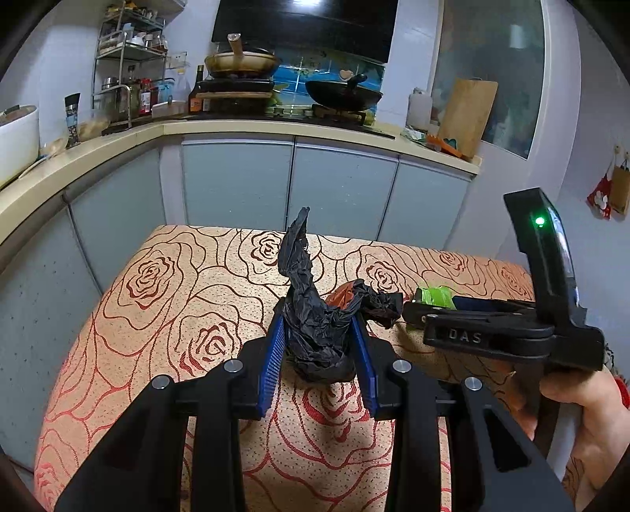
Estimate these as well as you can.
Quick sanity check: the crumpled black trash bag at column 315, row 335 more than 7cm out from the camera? Yes.
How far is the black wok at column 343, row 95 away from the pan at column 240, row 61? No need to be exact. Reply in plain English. Around 39cm.
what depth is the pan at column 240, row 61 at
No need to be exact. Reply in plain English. Depth: 61cm.
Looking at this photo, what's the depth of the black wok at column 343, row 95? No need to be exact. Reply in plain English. It's about 73cm away.
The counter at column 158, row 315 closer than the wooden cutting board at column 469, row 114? Yes.
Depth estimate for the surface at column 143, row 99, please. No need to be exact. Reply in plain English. It's 64cm away.
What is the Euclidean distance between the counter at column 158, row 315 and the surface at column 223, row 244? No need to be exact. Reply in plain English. I'd say 12cm.
